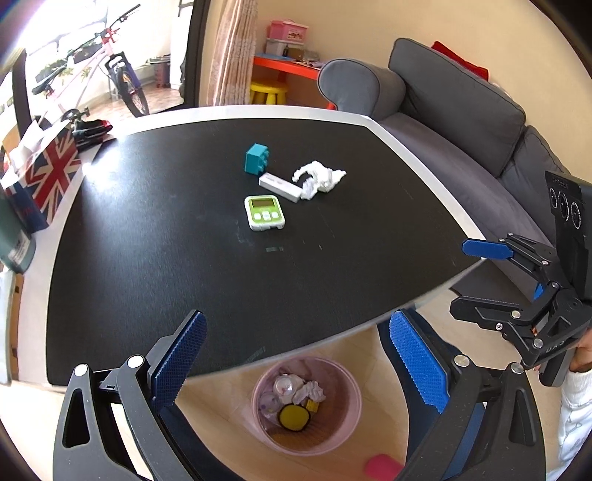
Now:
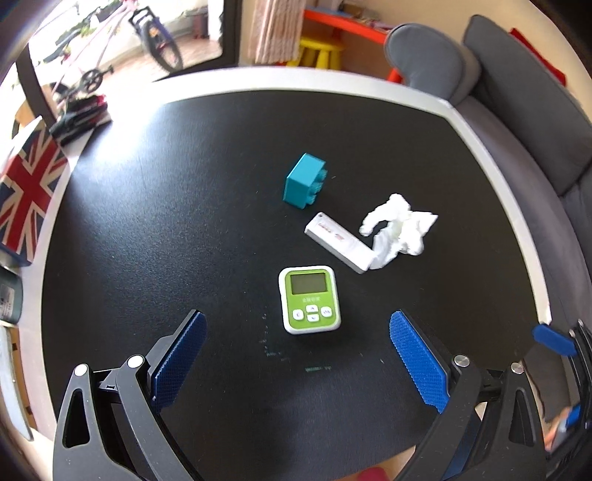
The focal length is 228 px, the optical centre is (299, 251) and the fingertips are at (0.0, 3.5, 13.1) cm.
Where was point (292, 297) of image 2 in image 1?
[253, 209]
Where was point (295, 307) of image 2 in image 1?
[255, 212]
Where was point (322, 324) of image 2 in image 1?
[273, 221]
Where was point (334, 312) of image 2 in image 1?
[280, 215]
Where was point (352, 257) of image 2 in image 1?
[288, 192]
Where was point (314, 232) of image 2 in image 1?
[264, 181]
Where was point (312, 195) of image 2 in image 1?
[261, 165]
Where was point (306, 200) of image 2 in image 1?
[258, 168]
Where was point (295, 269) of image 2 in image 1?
[254, 197]
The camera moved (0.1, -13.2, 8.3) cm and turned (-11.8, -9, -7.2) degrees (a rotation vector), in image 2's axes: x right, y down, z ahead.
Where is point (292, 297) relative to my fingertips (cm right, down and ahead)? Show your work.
In image 1: (253, 209)
Lens distortion: small
Corrected for the turn = (253, 209) rotated by (11.8, 9, 7.2) degrees = (297, 156)
Disparity in y = 156 - 297 = -141 px
Pixels from centre = 156 - 251 = -95 px
Depth = (focal length * move down - pixels from centre * move ahead) / disparity = (228 * (-13.2) - (-95) * 8.3) / (-141) = (-3009.6 - (-788.5)) / (-141) = -2221.1 / (-141) = 15.8 cm
Right of the camera = (x - centre x) * depth / focal length = (292 - 299) * 15.8 / 228 = -0.5 cm
Down from the camera = (y - centre y) * depth / focal length = (297 - 251) * 15.8 / 228 = 3.2 cm
Offset = (right, down, depth) - fingertips = (-0.5, 3.2, 15.8) - (0.0, 3.5, 13.1) = (-0.5, -0.3, 2.7) cm
Between the fingers? no
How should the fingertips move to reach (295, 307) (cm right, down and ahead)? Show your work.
In image 1: (255, 212)
Lens distortion: small
Corrected for the turn = (255, 212) rotated by (11.8, 9, 7.2) degrees = (298, 159)
Disparity in y = 159 - 307 = -148 px
Pixels from centre = 159 - 251 = -92 px
Depth = (focal length * move down - pixels from centre * move ahead) / disparity = (228 * (-13.2) - (-92) * 8.3) / (-148) = (-3009.6 - (-763.6)) / (-148) = -2246 / (-148) = 15.2 cm
Right of the camera = (x - centre x) * depth / focal length = (295 - 299) * 15.2 / 228 = -0.3 cm
Down from the camera = (y - centre y) * depth / focal length = (307 - 251) * 15.2 / 228 = 3.7 cm
Offset = (right, down, depth) - fingertips = (-0.3, 3.7, 15.2) - (0.0, 3.5, 13.1) = (-0.3, 0.2, 2.1) cm
Between the fingers? no
